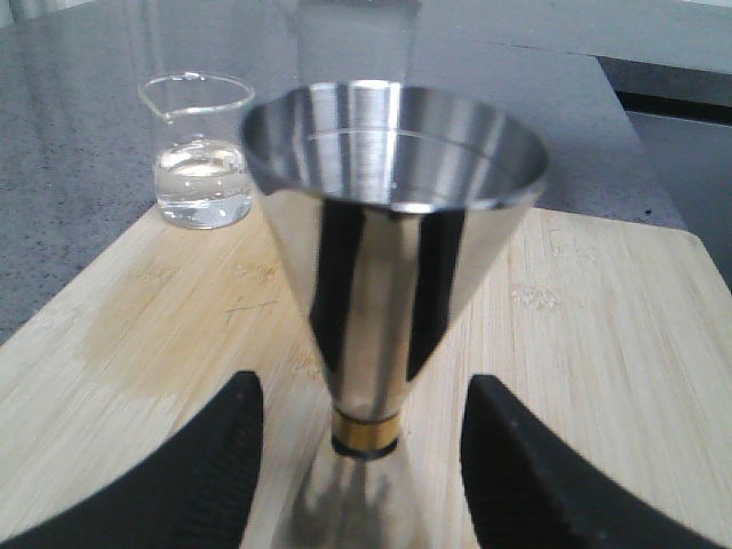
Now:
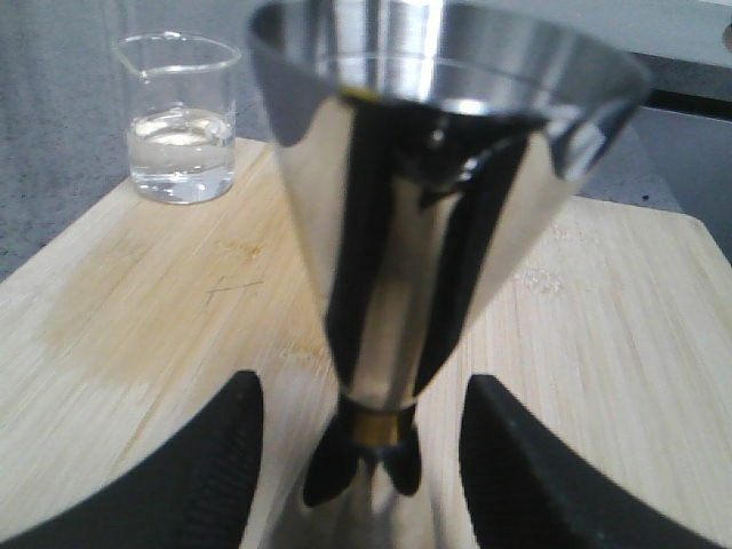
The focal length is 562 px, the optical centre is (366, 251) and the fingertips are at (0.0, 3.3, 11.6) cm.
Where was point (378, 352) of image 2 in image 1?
[360, 373]
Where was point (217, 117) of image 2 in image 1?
[235, 148]
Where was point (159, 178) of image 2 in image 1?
[183, 205]
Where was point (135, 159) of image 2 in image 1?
[161, 188]
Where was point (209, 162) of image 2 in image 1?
[228, 191]
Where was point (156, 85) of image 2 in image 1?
[178, 123]
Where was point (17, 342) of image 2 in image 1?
[62, 358]
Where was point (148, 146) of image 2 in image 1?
[172, 177]
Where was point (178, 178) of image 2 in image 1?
[201, 205]
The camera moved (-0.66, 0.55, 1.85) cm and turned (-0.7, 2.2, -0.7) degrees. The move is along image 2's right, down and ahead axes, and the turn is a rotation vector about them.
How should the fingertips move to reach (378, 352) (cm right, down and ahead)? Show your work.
In image 1: (360, 373)
Lens distortion: small
Without the rotation = (360, 373) rotated by (0.7, -2.2, 0.7) degrees = (337, 366)
Disparity in x = 337 - 378 = -41 px
Pixels from centre = 337 - 366 = -29 px
Depth = (focal length * move right - pixels from centre * move ahead) / disparity = (562 * (-0.66) - (-29) * 1.85) / (-41) = (-370.92 - (-53.65)) / (-41) = -317.27 / (-41) = 7.7 cm
Right of the camera = (x - centre x) * depth / focal length = (378 - 366) * 7.7 / 562 = 0.2 cm
Down from the camera = (y - centre y) * depth / focal length = (352 - 251) * 7.7 / 562 = 1.4 cm
From the fingertips = (right, down, depth) - fingertips = (0.2, 1.4, 7.7) - (0.0, 3.3, 11.6) = (0.2, -1.9, -3.9) cm
Between the fingers? no
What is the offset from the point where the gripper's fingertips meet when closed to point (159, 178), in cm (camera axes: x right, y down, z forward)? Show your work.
In image 1: (183, 205)
Lens distortion: small
Without the rotation = (183, 205) rotated by (0.7, -2.2, 0.7) degrees = (159, 195)
Disparity in y = 195 - 178 = 17 px
Pixels from centre = 195 - 251 = -56 px
Depth = (focal length * move down - pixels from centre * move ahead) / disparity = (562 * 0.55 - (-56) * 1.85) / 17 = (309.1 - (-103.6)) / 17 = 412.7 / 17 = 24.3 cm
Right of the camera = (x - centre x) * depth / focal length = (159 - 366) * 24.3 / 562 = -9.0 cm
Down from the camera = (y - centre y) * depth / focal length = (178 - 251) * 24.3 / 562 = -3.2 cm
From the fingertips = (right, down, depth) - fingertips = (-9.0, -3.2, 24.3) - (0.0, 3.3, 11.6) = (-9.0, -6.5, 12.7) cm
Between the fingers? no
